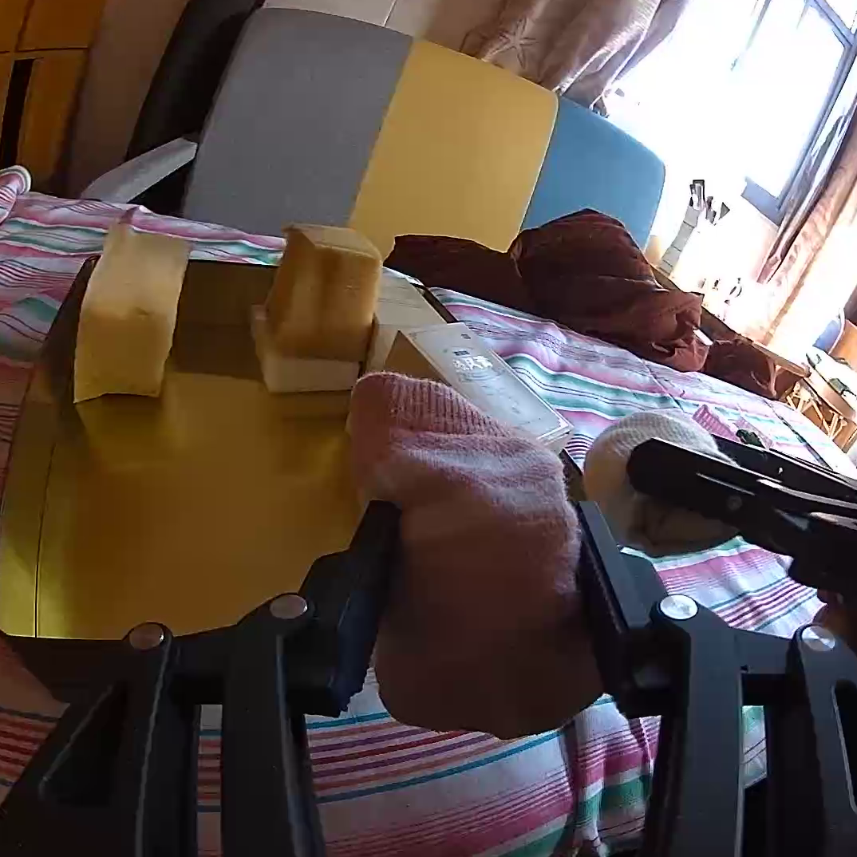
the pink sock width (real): 3.9 centimetres
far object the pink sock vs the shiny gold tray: the shiny gold tray
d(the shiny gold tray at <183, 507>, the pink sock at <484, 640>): 18.4 centimetres
